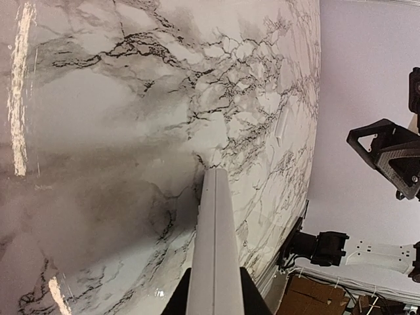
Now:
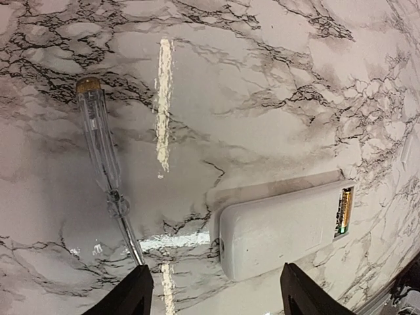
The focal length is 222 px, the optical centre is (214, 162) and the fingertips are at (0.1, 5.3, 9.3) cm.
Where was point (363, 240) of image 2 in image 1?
[239, 231]
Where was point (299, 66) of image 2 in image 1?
[134, 3]
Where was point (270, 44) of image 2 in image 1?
out of view
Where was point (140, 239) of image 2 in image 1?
out of view
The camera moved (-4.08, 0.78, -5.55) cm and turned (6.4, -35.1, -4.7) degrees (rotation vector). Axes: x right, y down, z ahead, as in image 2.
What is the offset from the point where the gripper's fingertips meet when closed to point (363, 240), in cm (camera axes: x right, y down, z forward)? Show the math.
Same point in image 1: (239, 231)
Lens distortion: too large to triangulate
Estimated depth ≈ 22.1 cm
Right of the camera ≈ 18.7 cm
Down from the camera ≈ 9.7 cm
Offset = (right, down, depth) - fingertips = (18.7, 9.7, 22.1) - (0.1, 5.3, 9.3) = (18.6, 4.4, 12.8) cm
Between the fingers? no
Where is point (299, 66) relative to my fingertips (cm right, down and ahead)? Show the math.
Same point in image 1: (134, 3)
Lens distortion: too large to triangulate
Estimated depth ≈ 14.9 cm
Right of the camera ≈ 6.5 cm
Down from the camera ≈ -7.2 cm
Offset = (right, down, depth) - fingertips = (6.5, -7.2, 14.9) - (0.1, 5.3, 9.3) = (6.4, -12.5, 5.6) cm
Between the fingers? no
